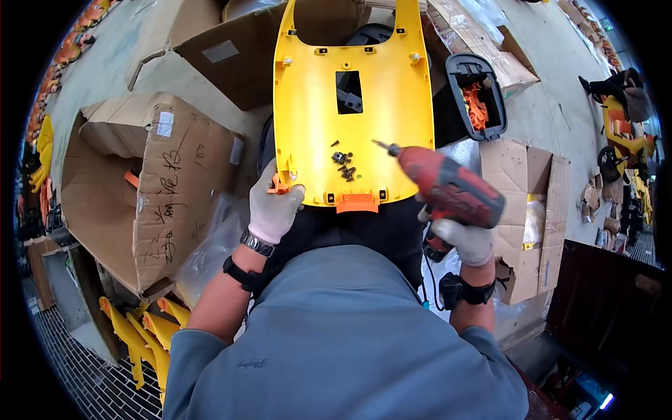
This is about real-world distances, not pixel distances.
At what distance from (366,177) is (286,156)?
0.15m

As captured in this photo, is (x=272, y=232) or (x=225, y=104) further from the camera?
(x=225, y=104)

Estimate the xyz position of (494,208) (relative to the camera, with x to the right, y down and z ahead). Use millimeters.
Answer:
(169, -6, 194)

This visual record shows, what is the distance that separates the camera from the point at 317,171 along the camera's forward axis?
15.07 inches

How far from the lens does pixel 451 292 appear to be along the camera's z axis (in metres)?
0.30

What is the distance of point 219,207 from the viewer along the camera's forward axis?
2.093 feet

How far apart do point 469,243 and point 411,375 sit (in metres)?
0.17

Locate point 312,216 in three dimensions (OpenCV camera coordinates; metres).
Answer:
(-0.057, 0.006, 0.419)

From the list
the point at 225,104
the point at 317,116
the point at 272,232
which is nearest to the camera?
the point at 272,232

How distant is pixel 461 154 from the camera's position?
83.3 centimetres

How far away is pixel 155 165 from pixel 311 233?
0.40 m

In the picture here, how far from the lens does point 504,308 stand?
66.4cm

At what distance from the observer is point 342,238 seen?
40.7cm

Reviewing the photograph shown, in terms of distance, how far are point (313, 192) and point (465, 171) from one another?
25.5cm

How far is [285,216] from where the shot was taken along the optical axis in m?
0.32

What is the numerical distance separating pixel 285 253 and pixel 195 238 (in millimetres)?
371

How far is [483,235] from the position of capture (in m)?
0.24

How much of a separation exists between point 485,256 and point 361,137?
296 mm

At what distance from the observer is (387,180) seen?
384 millimetres

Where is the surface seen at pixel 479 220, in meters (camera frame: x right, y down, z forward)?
(0.155, 0.008, 0.206)

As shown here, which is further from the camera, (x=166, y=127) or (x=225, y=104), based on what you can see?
(x=225, y=104)

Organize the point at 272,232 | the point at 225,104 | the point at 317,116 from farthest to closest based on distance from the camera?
the point at 225,104
the point at 317,116
the point at 272,232
